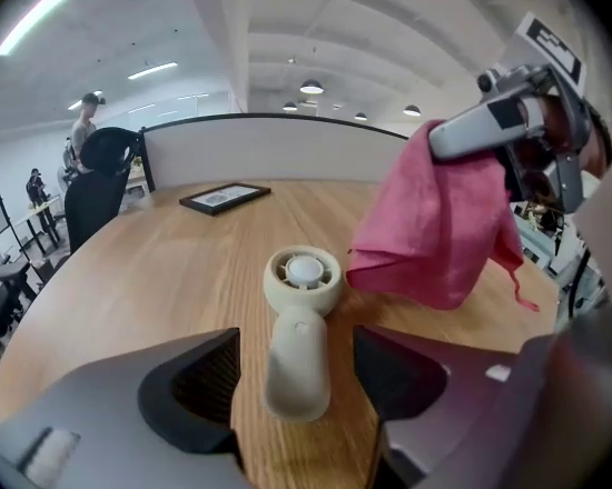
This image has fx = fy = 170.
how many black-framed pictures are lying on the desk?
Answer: Just one
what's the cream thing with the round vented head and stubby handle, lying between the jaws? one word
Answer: Fan
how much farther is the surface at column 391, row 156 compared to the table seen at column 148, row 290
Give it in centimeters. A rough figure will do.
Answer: ~56 cm
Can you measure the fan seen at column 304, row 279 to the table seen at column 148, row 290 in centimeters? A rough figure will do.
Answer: ~19 cm
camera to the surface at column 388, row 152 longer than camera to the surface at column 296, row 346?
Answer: Yes
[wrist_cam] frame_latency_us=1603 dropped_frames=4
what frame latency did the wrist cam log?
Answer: 1603 us
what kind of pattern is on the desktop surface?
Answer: Wood grain
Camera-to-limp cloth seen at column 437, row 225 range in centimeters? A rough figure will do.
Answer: ~10 cm
